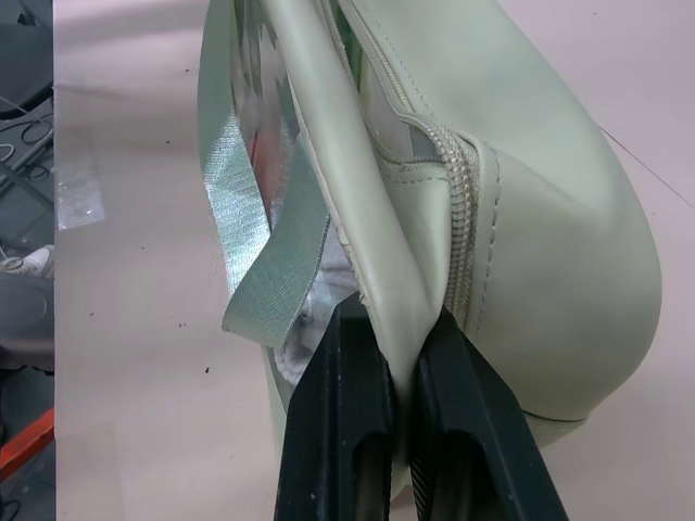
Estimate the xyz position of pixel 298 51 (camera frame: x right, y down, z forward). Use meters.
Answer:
(-0.008, -0.039, 0.080)

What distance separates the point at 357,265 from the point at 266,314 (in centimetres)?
7.5

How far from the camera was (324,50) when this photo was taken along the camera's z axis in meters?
0.080

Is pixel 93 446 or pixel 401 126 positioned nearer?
pixel 401 126

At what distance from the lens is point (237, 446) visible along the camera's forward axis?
0.189 metres

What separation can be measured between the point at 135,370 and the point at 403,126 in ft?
0.614

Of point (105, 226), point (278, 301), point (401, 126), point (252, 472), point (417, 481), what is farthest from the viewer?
point (105, 226)

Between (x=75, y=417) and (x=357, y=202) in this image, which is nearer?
(x=357, y=202)

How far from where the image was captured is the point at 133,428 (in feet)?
0.640

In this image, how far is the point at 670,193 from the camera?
0.896ft

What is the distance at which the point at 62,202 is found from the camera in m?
0.277

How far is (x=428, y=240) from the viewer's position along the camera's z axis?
0.256ft

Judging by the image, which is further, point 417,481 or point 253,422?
point 253,422

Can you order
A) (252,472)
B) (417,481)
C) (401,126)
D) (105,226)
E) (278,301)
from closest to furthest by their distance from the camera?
(417,481)
(401,126)
(278,301)
(252,472)
(105,226)

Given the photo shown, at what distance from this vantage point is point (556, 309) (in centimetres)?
9.3

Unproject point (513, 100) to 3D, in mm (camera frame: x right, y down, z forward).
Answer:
(46, -43, 115)

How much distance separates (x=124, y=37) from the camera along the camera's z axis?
0.398 m

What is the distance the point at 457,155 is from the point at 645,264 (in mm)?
58

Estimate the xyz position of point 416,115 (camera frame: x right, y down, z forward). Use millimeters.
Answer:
(15, -30, 88)

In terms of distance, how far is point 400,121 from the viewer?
3.56 inches

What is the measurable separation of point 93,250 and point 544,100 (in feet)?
0.817

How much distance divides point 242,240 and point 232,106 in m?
0.062

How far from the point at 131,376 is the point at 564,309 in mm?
197
